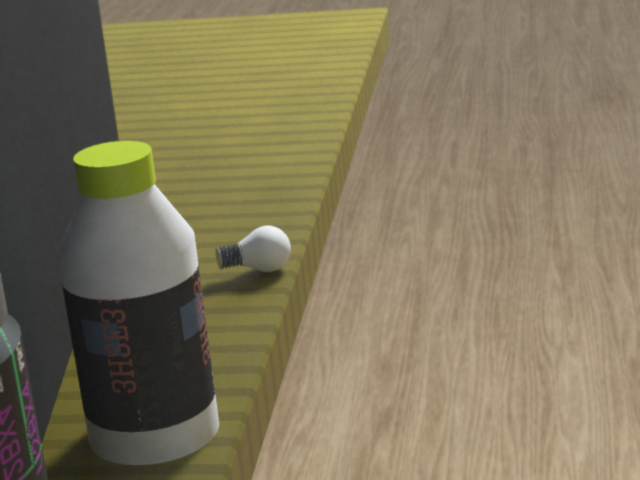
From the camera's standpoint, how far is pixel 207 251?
0.80 metres

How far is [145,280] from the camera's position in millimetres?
563

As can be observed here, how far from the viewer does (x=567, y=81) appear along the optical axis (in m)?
3.71

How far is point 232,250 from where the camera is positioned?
752mm

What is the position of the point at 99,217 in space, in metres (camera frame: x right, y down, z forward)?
(-0.084, -0.009, 0.564)

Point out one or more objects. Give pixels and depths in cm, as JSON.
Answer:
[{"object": "bottle", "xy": [135, 312], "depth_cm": 56.6}]

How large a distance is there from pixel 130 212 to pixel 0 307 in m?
0.16

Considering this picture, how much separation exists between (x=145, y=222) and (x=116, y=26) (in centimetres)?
77.2

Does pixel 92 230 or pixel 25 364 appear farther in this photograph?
pixel 92 230

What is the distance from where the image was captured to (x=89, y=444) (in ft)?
2.00

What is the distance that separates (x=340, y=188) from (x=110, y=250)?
0.39 metres

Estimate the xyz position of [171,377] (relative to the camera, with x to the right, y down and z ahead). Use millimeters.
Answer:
(-58, 54, 581)

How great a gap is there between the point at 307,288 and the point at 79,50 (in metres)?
0.17

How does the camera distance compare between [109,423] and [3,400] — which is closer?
[3,400]

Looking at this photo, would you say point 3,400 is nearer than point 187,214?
Yes

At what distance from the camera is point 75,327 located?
581mm

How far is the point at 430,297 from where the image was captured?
2582 millimetres

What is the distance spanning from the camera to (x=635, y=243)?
2.72m
